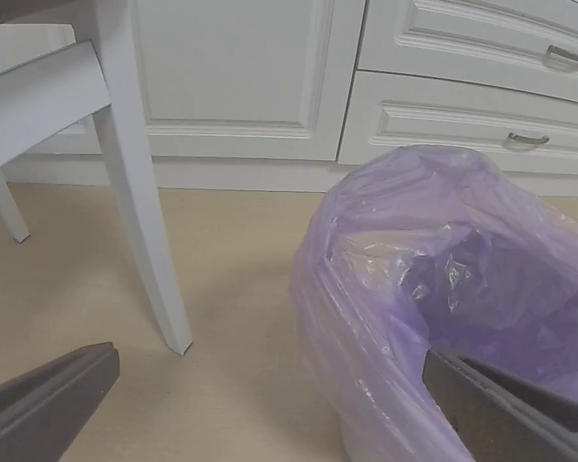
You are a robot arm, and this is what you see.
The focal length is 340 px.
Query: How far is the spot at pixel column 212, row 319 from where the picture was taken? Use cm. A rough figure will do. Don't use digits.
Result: Forty-seven centimetres.
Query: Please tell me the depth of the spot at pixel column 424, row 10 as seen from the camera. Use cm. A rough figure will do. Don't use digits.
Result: Forty-one centimetres.
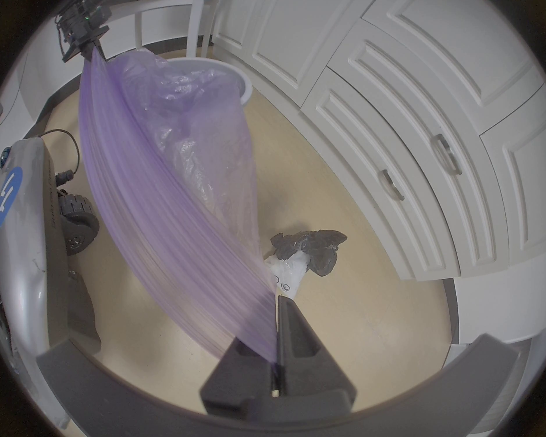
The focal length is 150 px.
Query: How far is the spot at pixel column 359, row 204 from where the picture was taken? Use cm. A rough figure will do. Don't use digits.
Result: Fifty-one centimetres.
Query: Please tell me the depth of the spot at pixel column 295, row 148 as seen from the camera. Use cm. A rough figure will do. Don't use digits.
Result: Fifty-one centimetres.
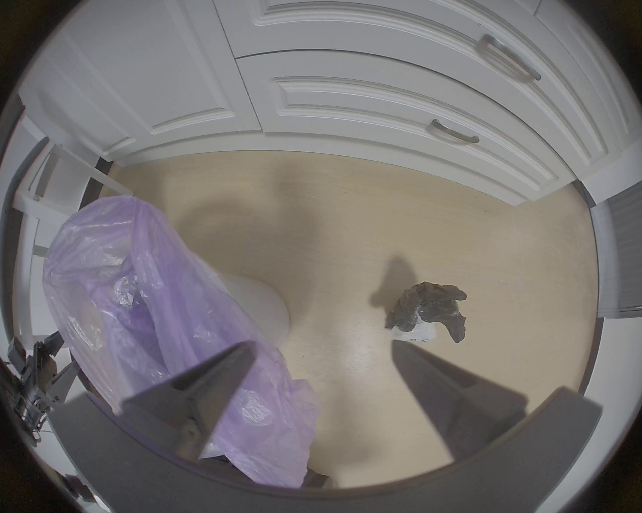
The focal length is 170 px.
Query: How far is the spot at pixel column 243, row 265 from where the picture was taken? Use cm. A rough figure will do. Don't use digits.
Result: Thirty-eight centimetres.
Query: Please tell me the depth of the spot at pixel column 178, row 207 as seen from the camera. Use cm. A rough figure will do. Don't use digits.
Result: Forty-one centimetres.
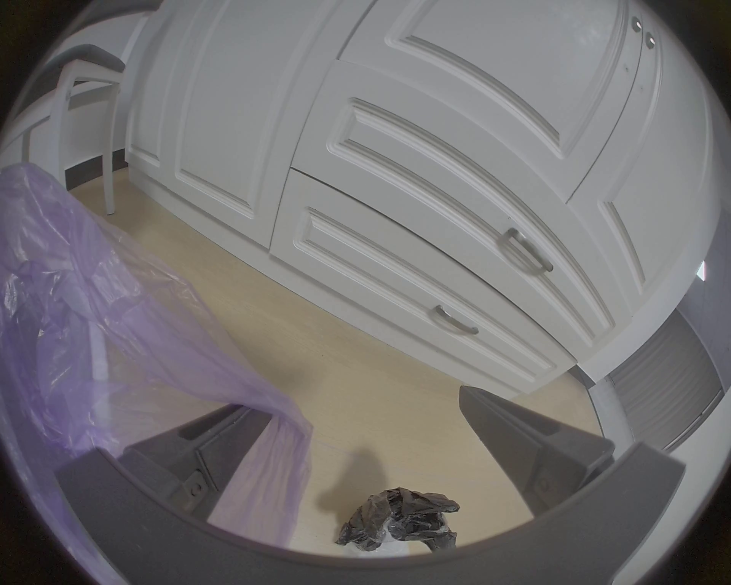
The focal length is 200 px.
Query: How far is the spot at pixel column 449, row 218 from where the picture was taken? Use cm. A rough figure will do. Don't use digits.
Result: Twenty-six centimetres.
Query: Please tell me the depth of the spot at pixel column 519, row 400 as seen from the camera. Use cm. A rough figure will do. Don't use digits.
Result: Fifty-three centimetres.
